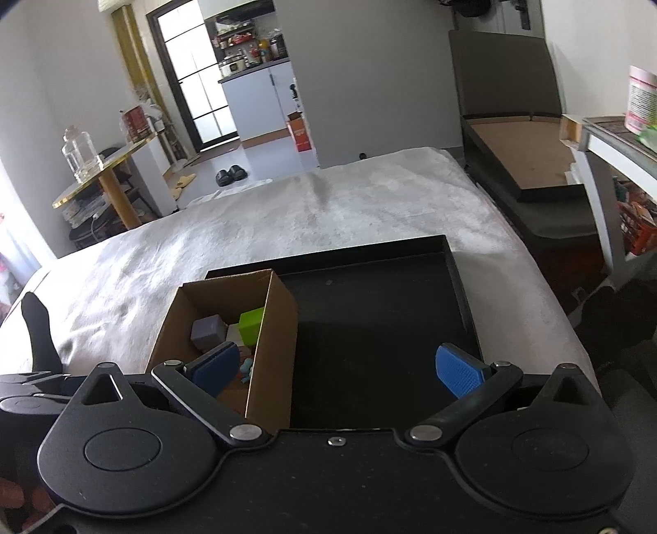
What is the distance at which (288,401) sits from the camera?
29.2cm

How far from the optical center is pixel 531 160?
1.849ft

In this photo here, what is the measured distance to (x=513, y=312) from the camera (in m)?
0.329

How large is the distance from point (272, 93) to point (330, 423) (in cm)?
262.2

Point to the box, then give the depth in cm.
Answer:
(270, 333), 30.3 cm

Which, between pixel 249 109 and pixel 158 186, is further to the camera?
pixel 249 109

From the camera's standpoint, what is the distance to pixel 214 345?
36.2 cm

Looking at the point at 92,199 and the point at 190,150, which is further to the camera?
the point at 190,150

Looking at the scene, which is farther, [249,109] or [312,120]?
[249,109]

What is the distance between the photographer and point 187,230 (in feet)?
2.332

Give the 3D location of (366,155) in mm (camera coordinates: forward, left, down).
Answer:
(1598, -164, -633)

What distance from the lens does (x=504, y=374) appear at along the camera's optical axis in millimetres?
78

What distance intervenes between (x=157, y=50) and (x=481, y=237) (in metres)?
3.390

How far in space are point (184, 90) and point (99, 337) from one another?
3.008 m

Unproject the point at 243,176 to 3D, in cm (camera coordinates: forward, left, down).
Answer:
(200.1, 64.6, -65.6)

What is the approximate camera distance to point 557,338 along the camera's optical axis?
0.286 m

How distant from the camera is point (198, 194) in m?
2.024

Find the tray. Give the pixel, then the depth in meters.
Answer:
(378, 311), 0.385 meters

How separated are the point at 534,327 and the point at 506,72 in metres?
0.736
